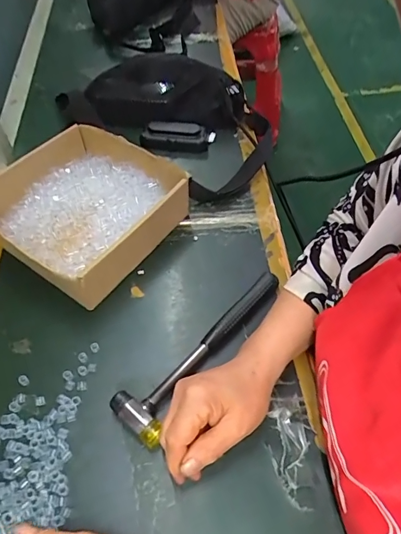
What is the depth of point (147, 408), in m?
0.452
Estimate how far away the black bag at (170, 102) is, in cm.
67.1
